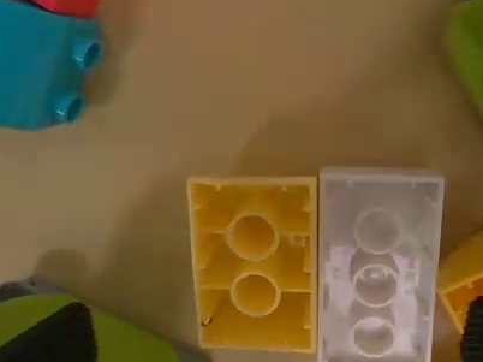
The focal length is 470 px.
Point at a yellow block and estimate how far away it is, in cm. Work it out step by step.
Location: (221, 278)
Endpoints: (192, 264), (312, 264)
Apparent span = 312 - 192 = 120 px
Real span ≈ 3.2 cm
Distance = focal length * real span / apparent span = 470 * 3.2 / 120 = 12.5 cm
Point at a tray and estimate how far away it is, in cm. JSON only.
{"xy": [292, 7], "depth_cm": 12.9}
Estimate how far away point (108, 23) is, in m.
0.14
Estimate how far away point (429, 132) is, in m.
0.13
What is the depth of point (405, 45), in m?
0.13
